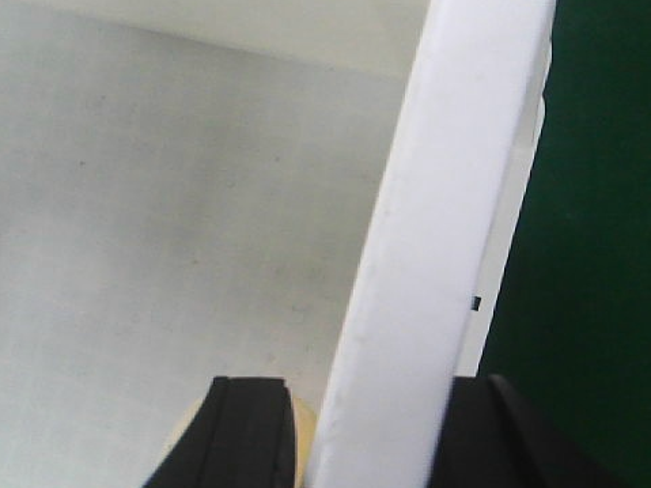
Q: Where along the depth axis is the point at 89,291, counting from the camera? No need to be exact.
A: 14 in
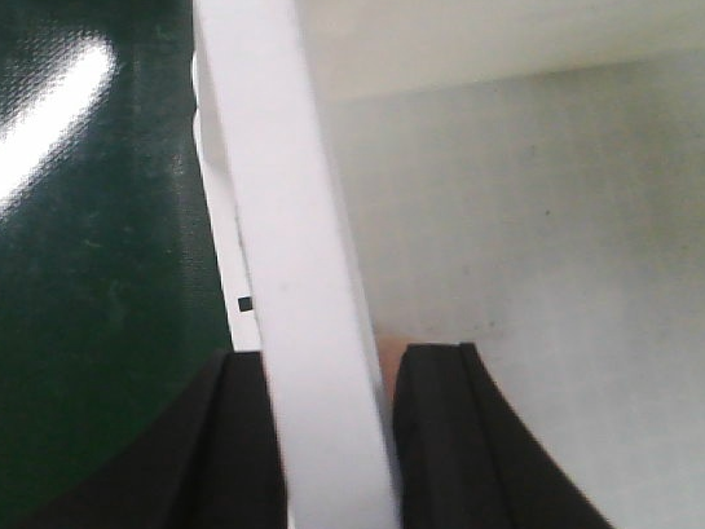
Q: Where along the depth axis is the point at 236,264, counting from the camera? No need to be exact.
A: 12 in
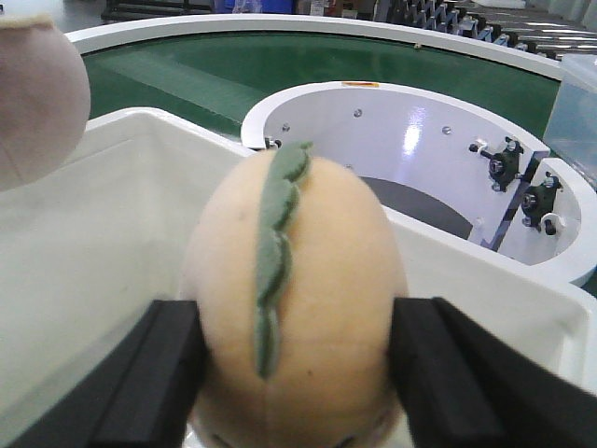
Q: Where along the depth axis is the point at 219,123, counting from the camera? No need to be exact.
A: 36 in
